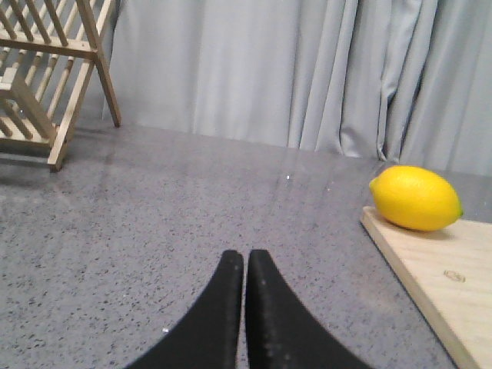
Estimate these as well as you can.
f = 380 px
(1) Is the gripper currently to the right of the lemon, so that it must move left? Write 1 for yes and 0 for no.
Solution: 0
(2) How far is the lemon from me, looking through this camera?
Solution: Approximately 37.9 centimetres.
